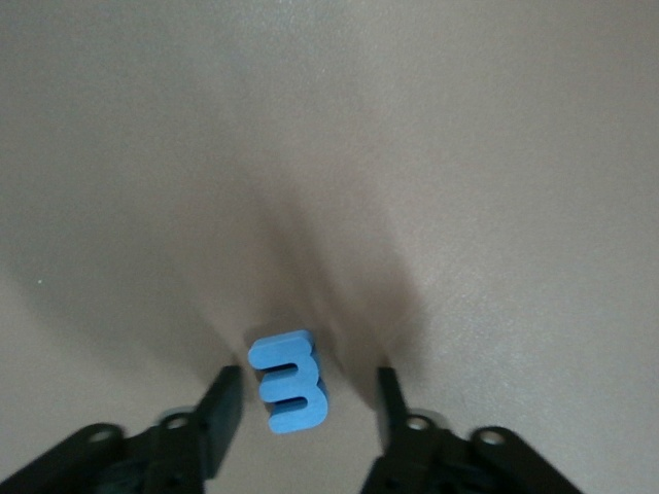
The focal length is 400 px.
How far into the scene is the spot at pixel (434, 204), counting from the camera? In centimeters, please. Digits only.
14.0
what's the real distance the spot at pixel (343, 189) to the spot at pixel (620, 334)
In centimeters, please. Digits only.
11.5
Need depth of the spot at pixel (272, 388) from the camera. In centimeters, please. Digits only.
14.3
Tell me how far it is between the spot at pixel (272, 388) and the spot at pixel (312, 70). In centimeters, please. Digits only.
11.1
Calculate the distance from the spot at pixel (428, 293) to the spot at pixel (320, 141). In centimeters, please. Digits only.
6.6
